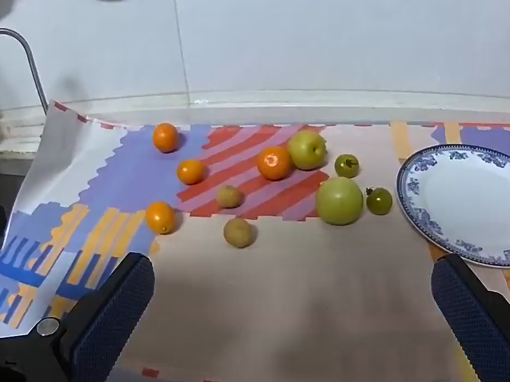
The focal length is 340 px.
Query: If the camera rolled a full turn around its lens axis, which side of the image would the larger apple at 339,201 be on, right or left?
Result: right
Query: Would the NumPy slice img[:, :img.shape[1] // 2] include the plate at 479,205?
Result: no
